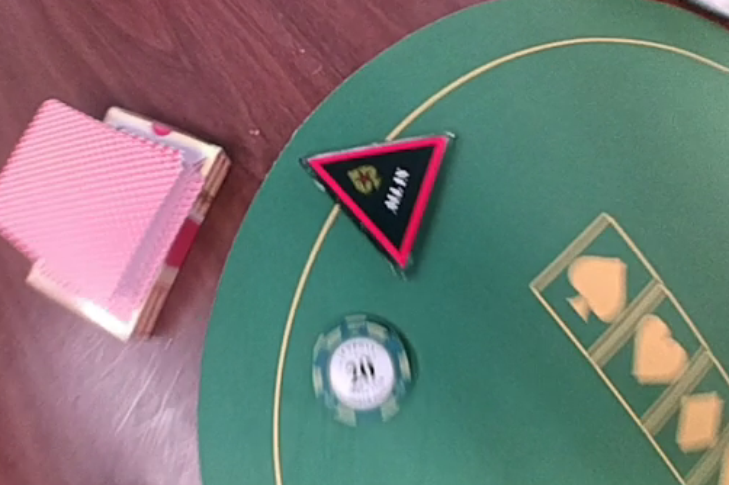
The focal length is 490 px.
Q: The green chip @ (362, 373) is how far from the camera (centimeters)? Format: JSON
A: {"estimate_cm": 20.1}
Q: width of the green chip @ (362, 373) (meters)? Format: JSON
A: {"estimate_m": 0.041}
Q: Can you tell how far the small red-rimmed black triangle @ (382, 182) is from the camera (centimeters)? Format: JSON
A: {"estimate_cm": 20.5}
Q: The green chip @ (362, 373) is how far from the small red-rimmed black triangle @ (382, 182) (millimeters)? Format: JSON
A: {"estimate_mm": 81}
